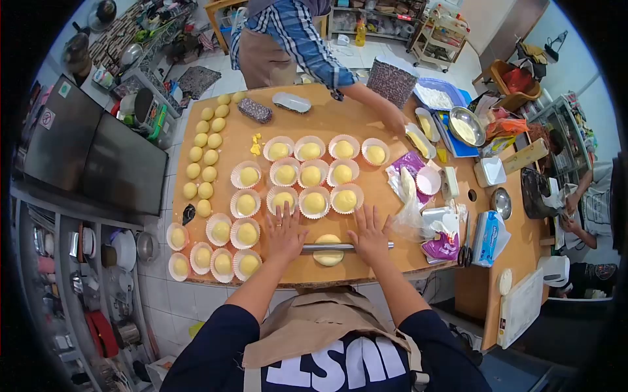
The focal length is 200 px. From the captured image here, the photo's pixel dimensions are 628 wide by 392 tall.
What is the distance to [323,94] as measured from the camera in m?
0.67

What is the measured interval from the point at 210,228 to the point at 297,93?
1.841 ft

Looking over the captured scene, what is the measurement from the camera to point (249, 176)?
0.59 meters

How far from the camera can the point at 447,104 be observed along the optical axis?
63.1cm

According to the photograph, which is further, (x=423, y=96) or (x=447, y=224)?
(x=423, y=96)

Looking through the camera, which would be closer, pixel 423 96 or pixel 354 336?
pixel 354 336

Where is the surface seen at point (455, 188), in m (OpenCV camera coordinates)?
(0.448, -0.049, 0.549)

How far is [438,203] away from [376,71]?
485 millimetres

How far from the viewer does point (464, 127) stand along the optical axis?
58.6 cm

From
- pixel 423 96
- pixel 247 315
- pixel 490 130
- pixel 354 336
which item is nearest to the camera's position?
pixel 354 336

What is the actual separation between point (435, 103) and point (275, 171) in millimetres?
701

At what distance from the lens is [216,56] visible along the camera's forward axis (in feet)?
5.38

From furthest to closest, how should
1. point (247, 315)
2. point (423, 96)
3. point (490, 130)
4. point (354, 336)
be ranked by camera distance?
1. point (423, 96)
2. point (490, 130)
3. point (247, 315)
4. point (354, 336)

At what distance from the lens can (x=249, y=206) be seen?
57.4cm

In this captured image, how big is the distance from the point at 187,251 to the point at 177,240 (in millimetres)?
58

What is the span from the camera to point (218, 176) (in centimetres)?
61.5

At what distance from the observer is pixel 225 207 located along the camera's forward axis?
1.934ft

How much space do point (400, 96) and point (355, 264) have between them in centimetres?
56.6

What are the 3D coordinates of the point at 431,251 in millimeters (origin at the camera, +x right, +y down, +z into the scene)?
(323, 138, 501)

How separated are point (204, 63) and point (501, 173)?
9.533 ft

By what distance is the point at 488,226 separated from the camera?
0.51 m

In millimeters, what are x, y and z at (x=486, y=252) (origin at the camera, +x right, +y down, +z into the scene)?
(563, 166, 484)
